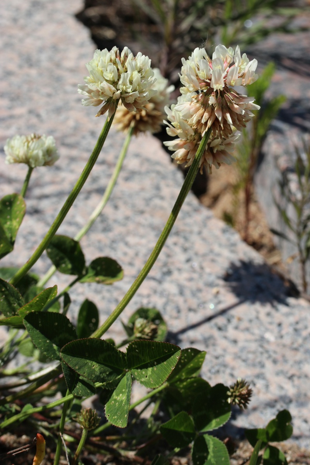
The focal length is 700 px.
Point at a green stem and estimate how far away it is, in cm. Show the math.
Pixel: (159, 241)
Endpoints: (99, 336), (209, 130)
Apparent size = sqrt((209 - 99)**2 + (336 - 130)**2) = 234 px
True size ~ 6.5 cm
Distance from the camera = focal length * true size / apparent size = 700 * 6.5 / 234 = 19.4 cm
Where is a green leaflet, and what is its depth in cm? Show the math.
Pixel: (152, 361)
Endpoints: (127, 363), (178, 359)
Apparent size = sqrt((178 - 127)**2 + (363 - 359)**2) = 51 px
True size ~ 1.5 cm
Distance from the camera = focal length * true size / apparent size = 700 * 1.5 / 51 = 20.6 cm
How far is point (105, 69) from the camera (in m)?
0.198
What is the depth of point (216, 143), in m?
0.203
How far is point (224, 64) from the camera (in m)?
0.193
